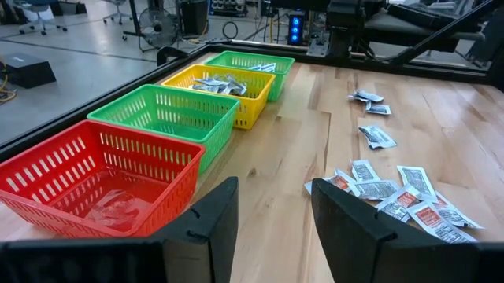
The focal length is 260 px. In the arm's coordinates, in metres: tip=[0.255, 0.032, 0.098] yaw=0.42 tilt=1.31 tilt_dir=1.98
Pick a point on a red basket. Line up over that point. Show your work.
Red basket: pixel (94, 177)
Where the gripper would land: below the image
Error right in the image ≈ -0.198 m
Error up in the image ≈ 0.144 m
Image right, in the arm's axes = (cos(yaw), sin(yaw)) = (cos(0.42), sin(0.42)) = (0.913, 0.408)
Image up, in the arm's axes = (-sin(yaw), cos(yaw)) = (-0.408, 0.913)
Move = error right × image right + error up × image up = -0.198 × (0.913, 0.408) + 0.144 × (-0.408, 0.913) = (-0.240, 0.051) m
New position = tip + move = (0.255, 0.032) + (-0.240, 0.051) = (0.015, 0.083) m
Length of the move = √((-0.240)² + 0.051²) = 0.245 m
Lined up already (within 0.02 m)? 0.245 ≥ 0.02, so no
